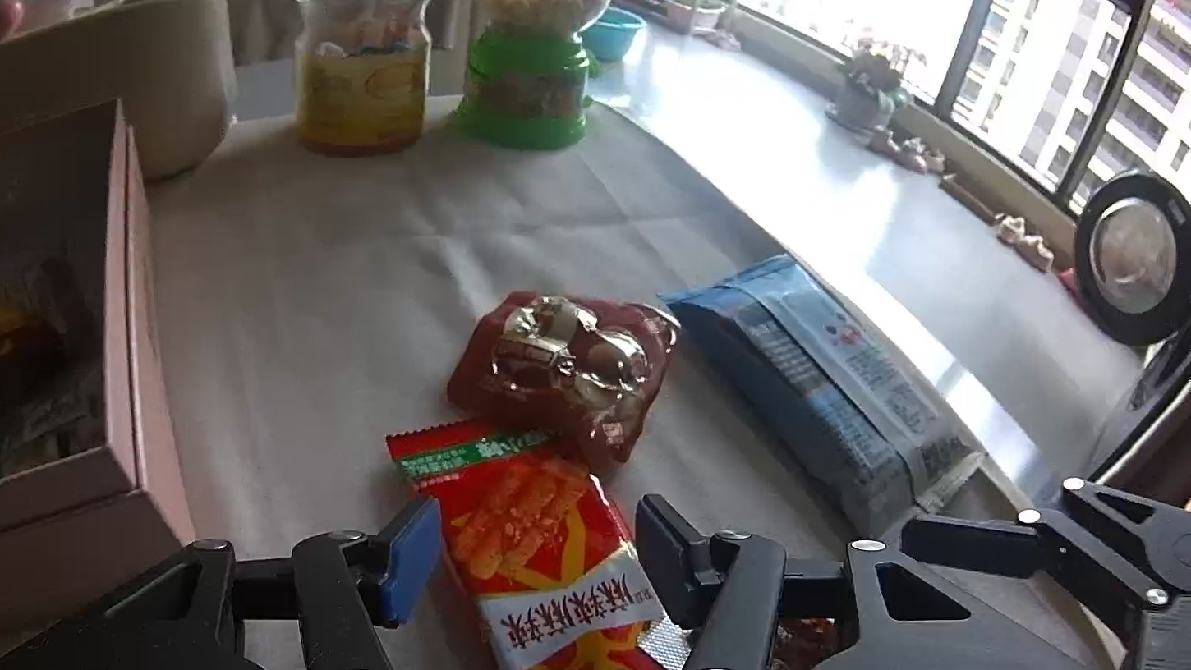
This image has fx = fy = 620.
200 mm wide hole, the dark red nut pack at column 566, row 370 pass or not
Yes

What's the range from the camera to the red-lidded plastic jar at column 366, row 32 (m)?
Its depth is about 0.287 m.

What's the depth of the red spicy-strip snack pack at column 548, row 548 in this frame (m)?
Approximately 0.172 m.

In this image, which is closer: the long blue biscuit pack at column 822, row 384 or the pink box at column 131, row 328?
Should be the pink box.

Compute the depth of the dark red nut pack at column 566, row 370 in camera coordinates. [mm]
About 217 mm from the camera.

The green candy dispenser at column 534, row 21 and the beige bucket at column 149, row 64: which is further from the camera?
The green candy dispenser, it's more distant.

